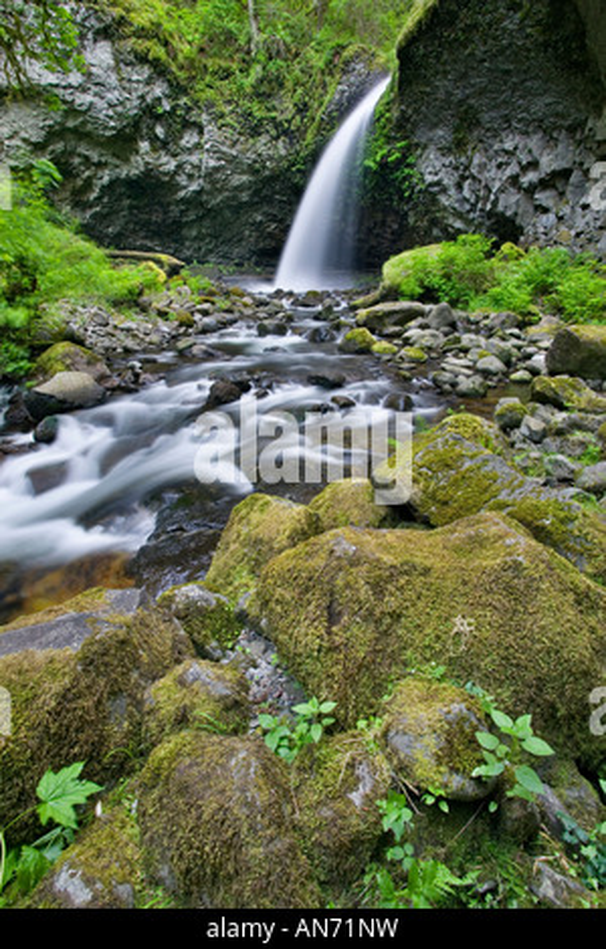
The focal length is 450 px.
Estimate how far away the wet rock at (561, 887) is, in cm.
107.4
